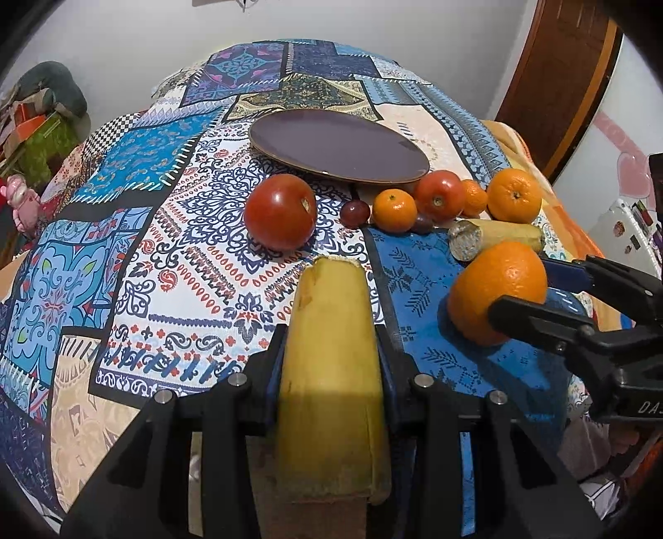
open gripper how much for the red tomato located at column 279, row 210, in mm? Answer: 43 mm wide.
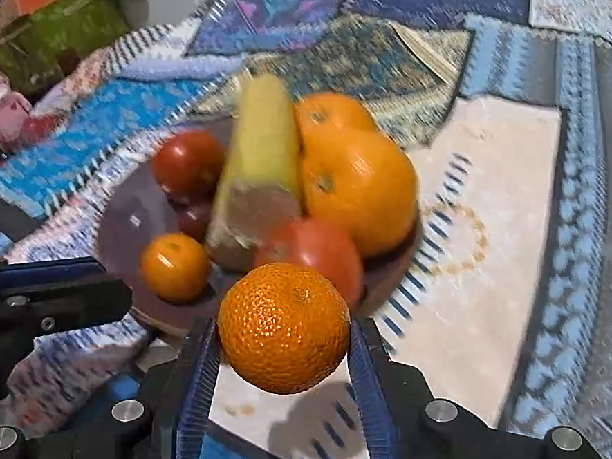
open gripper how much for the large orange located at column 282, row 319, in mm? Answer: 35 mm wide.
